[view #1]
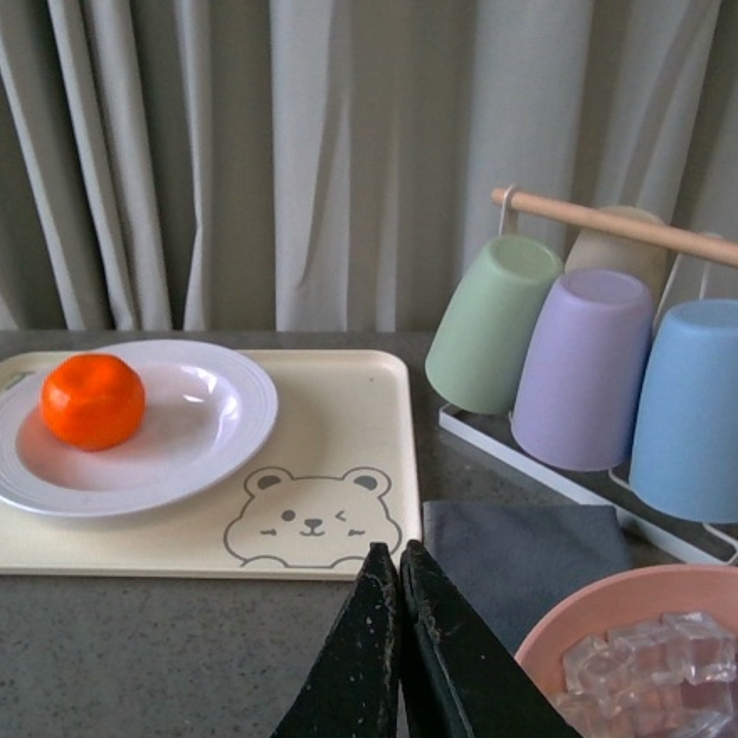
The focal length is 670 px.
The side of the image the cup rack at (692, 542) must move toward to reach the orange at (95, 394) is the left.
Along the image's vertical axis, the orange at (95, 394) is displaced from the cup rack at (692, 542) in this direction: up.
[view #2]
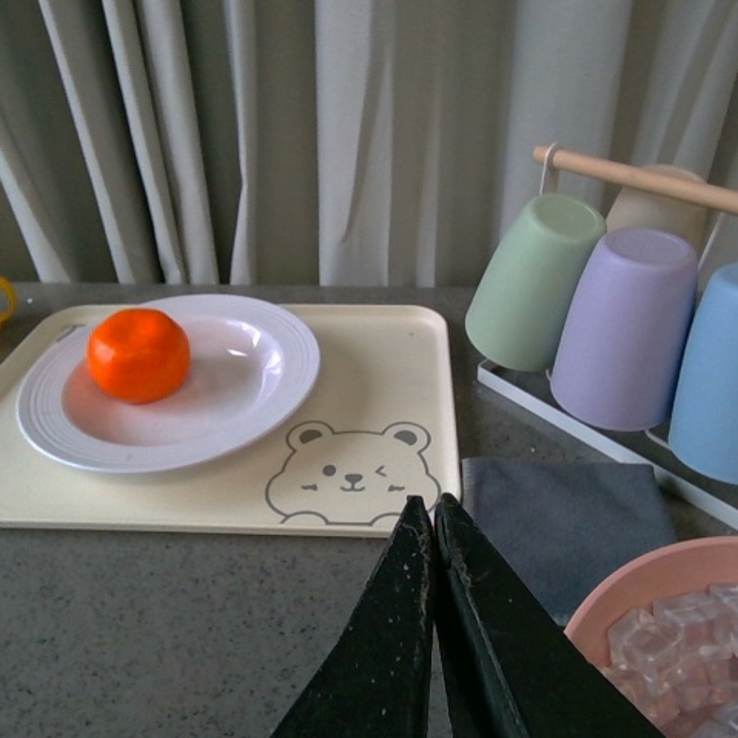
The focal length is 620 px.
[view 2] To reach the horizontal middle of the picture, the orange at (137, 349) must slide right.
